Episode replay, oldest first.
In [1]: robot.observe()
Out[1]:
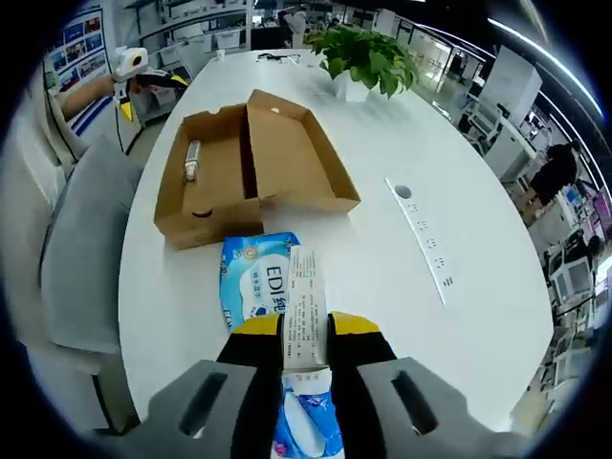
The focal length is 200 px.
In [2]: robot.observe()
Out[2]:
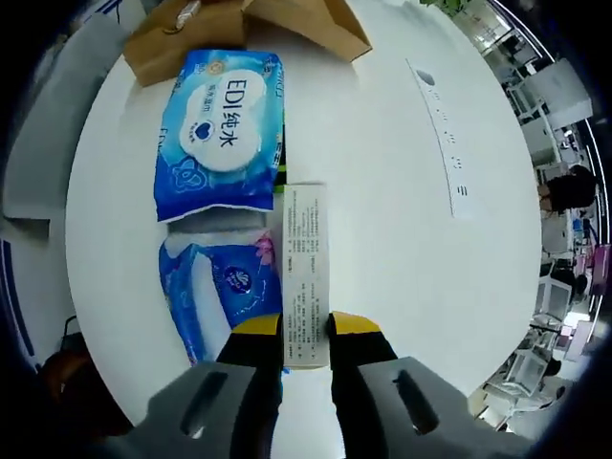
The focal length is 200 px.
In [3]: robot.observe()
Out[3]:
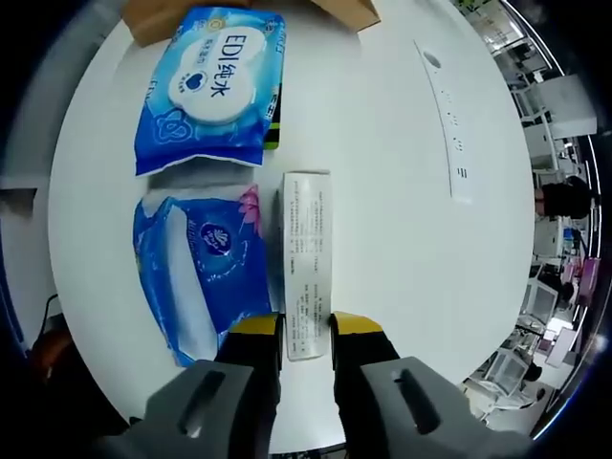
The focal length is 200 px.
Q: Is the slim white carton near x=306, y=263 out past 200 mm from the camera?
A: No
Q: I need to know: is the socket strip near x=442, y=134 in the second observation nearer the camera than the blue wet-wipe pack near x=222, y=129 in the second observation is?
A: No
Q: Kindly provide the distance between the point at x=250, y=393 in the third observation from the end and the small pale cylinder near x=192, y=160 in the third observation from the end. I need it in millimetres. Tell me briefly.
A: 424 mm
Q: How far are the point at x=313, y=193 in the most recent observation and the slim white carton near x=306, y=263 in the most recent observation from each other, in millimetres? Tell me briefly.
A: roughly 38 mm
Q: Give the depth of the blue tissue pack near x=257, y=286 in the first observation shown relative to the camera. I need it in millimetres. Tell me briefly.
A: About 237 mm.
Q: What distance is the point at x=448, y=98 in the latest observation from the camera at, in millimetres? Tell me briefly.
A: The camera is 211 mm from the point at x=448, y=98 in the latest observation.
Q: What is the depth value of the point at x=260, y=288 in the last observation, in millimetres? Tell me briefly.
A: It's about 115 mm away.
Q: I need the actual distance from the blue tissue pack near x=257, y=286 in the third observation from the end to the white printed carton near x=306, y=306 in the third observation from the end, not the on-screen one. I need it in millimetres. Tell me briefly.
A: ~133 mm
